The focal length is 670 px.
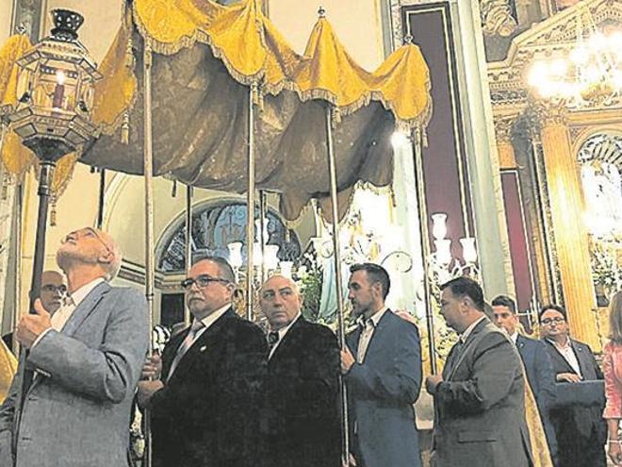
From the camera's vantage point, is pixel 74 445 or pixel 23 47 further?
pixel 23 47

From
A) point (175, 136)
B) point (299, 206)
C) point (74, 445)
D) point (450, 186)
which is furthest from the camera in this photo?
point (450, 186)

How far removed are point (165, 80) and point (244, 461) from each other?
73.3 inches

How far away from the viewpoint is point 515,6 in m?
14.8

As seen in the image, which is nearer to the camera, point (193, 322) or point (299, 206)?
point (193, 322)

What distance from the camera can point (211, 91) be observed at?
3487 mm

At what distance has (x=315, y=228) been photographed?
8.54 meters

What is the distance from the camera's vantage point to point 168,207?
34.5 ft

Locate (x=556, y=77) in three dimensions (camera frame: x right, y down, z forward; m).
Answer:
(4.80, -3.04, 13.17)

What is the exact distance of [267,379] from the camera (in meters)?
2.43

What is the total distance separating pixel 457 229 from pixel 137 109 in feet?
12.8

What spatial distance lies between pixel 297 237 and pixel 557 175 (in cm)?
704

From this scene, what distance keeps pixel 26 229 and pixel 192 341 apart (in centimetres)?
486

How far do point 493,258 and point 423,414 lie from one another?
294 centimetres

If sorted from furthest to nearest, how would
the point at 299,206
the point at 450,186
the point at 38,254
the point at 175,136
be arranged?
1. the point at 450,186
2. the point at 299,206
3. the point at 175,136
4. the point at 38,254

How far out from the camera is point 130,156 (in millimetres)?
3748

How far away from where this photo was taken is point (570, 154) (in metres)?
14.5

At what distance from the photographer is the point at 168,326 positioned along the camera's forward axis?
10282 millimetres

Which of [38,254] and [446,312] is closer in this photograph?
[38,254]

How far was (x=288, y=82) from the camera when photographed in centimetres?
323

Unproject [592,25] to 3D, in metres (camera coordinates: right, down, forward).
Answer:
(5.53, -4.08, 13.27)

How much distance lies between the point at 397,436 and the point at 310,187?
1931 millimetres

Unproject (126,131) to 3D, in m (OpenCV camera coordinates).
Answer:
(-0.78, -0.43, 2.82)
